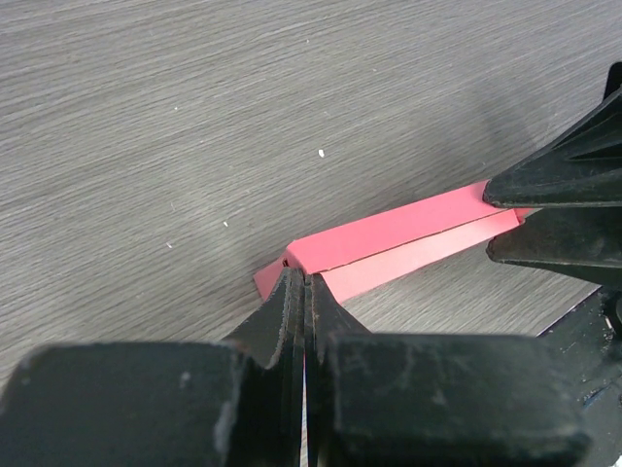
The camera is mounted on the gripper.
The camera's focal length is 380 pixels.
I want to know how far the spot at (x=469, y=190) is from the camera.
181 millimeters.
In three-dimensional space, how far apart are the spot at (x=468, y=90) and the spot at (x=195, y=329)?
271 millimeters.
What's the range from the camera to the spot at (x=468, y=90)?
305 millimeters.
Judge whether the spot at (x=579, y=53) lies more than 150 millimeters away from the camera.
Yep.
